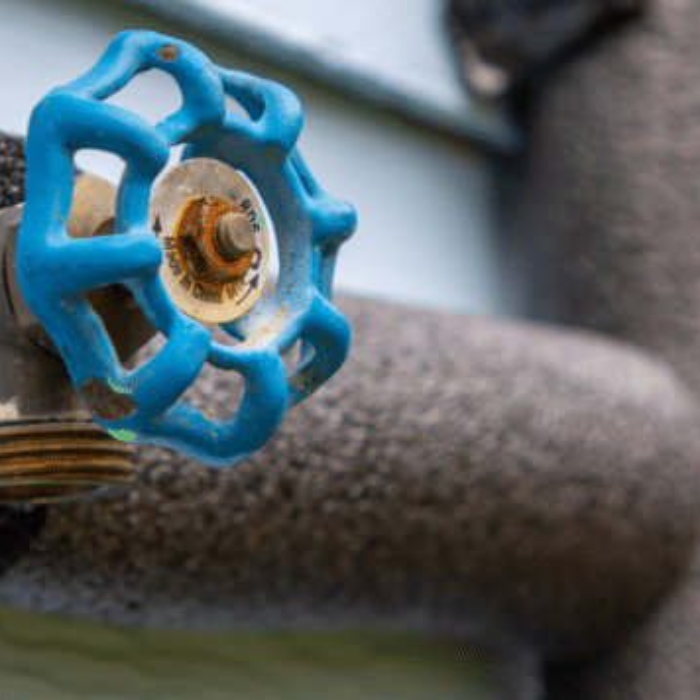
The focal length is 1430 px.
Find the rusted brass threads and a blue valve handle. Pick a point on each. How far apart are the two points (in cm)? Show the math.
Rusted brass threads: pixel (28, 463), depth ~ 19.2 cm
Blue valve handle: pixel (140, 248), depth ~ 16.4 cm
Difference in the image plane ~ 3.2 cm
Depth difference = 19.2 - 16.4 = 2.8 cm
Straight-line distance = sqrt(difference in the image plane**2 + depth difference**2) = sqrt(3.2**2 + 2.8**2) = 4.3 cm
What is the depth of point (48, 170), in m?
0.173
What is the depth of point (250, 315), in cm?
18.5
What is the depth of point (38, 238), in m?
0.171
